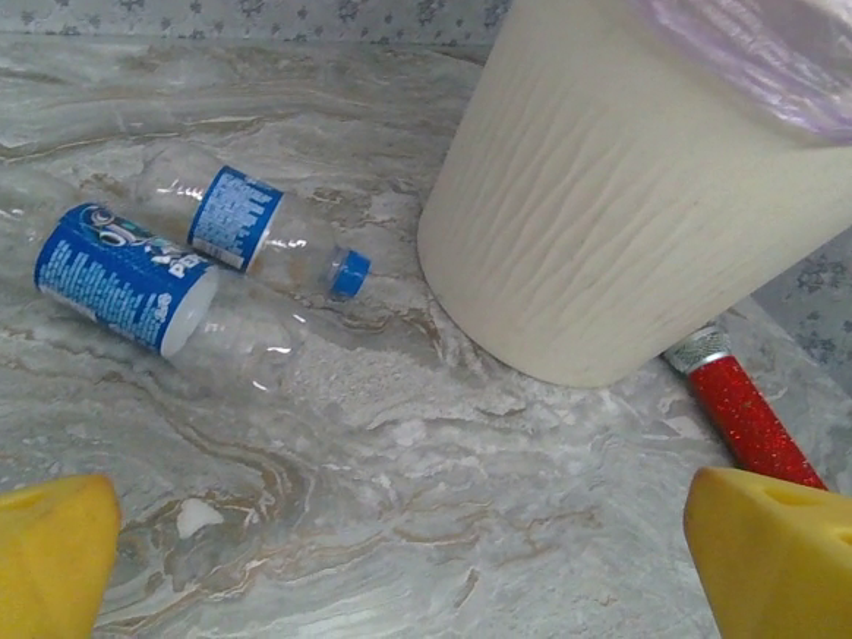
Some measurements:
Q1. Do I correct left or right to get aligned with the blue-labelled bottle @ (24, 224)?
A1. Hmm, left.

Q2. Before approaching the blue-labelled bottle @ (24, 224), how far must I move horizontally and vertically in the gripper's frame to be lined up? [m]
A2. Move the gripper 0.203 m to the left and 0.031 m down.

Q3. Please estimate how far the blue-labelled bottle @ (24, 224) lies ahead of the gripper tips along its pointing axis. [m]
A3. About 0.222 m.

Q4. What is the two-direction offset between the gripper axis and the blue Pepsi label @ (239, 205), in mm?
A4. To line the gripper up with the blue Pepsi label @ (239, 205) in its own frame, it should move 97 mm to the left and 34 mm down.

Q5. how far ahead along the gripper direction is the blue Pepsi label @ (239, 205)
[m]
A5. Approximately 0.268 m.

